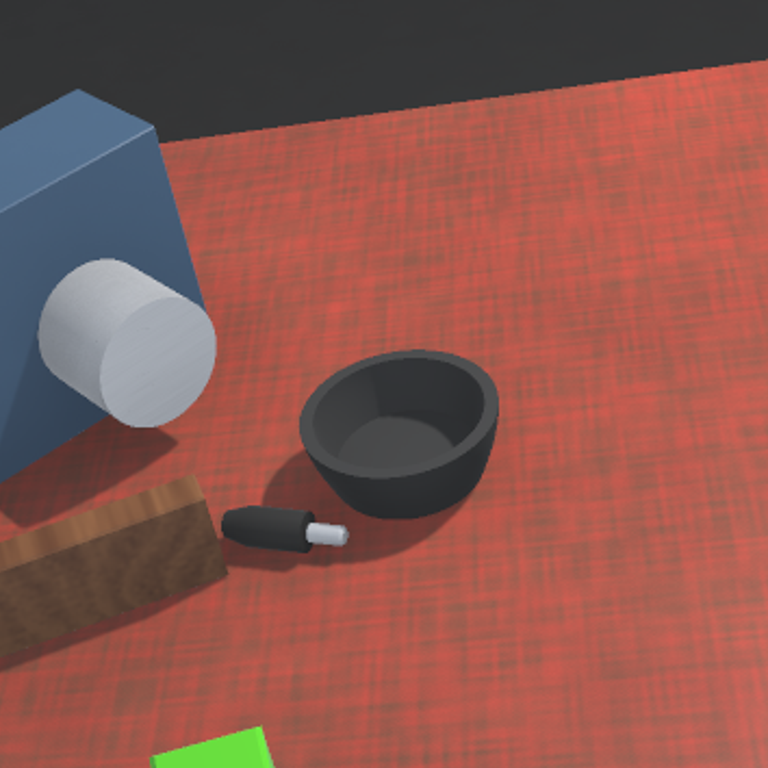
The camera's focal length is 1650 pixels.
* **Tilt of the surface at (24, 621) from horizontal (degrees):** 90
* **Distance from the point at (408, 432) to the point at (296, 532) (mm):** 52
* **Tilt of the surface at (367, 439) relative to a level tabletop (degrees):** 1
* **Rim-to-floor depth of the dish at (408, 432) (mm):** 16
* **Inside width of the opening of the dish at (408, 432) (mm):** 49
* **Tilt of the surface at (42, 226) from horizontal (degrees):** 90
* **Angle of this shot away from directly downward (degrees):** 53
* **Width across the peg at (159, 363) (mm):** 40
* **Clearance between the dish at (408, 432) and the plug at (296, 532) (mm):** 9
